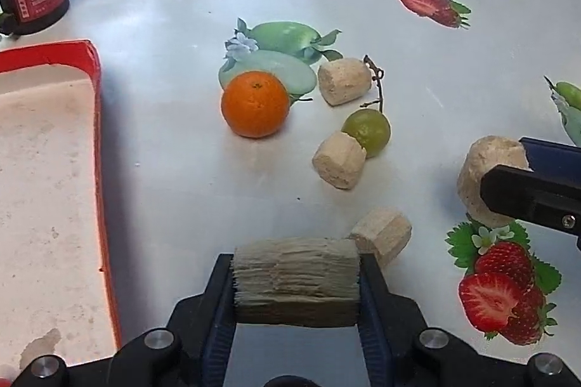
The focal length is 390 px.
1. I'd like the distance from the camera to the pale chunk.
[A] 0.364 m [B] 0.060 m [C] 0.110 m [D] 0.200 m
C
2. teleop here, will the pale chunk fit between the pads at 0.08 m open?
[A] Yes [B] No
A
